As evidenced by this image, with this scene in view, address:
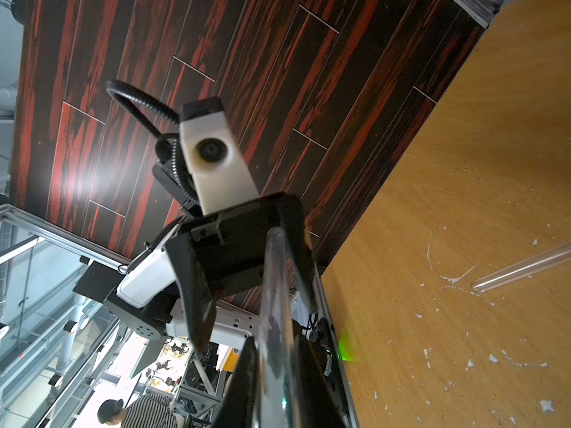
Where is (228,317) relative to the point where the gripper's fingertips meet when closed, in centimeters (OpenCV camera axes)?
(-10.7, 13.8, 36.8)

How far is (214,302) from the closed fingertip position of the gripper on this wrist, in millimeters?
90

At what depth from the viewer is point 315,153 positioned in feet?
2.24

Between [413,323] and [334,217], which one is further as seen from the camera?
[334,217]

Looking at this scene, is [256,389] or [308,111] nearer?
[256,389]

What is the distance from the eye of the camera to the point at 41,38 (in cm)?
56.7

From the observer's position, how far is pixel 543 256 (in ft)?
0.90

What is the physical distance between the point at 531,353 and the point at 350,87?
0.57 metres

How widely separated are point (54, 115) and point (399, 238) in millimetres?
940

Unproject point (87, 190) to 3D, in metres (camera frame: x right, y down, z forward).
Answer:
(-0.624, -0.070, 0.716)

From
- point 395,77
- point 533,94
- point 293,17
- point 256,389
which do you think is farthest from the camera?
point 395,77

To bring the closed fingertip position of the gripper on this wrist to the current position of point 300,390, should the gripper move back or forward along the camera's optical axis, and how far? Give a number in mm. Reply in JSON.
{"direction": "back", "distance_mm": 32}

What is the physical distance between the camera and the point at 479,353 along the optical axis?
287 millimetres

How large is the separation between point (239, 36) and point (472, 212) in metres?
0.60

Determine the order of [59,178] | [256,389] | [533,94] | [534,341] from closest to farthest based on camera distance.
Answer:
[256,389] → [534,341] → [533,94] → [59,178]

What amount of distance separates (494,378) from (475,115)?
1.297 ft

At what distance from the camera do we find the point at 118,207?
73.8 centimetres

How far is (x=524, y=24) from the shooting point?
1.439 feet

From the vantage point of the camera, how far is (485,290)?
310 mm

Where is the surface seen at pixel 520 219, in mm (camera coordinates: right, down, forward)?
(285, 7, 308)

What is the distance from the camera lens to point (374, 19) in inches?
22.45

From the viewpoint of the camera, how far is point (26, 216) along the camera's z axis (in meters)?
0.73

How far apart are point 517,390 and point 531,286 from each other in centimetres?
9.8

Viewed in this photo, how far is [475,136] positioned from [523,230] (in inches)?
7.70

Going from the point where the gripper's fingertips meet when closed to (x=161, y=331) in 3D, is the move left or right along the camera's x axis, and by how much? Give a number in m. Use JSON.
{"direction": "left", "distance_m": 0.219}

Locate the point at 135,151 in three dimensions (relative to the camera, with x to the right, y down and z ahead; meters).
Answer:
(-0.440, -0.172, 0.674)

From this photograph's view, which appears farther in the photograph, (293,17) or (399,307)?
(293,17)
